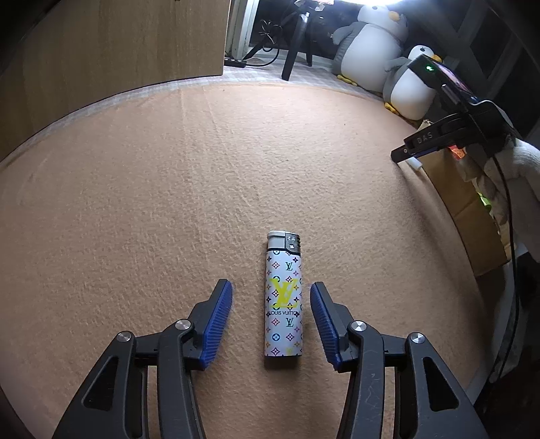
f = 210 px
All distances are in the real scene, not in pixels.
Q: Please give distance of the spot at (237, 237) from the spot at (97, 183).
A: 14.5 cm or so.
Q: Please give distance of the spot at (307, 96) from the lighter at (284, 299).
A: 30.7 cm or so.
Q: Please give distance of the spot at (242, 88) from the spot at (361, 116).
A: 20.1 cm or so.
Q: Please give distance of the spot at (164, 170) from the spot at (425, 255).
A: 27.1 cm or so.
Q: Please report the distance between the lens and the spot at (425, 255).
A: Roughly 17.7 cm.
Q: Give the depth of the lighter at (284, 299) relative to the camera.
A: About 11.7 cm.
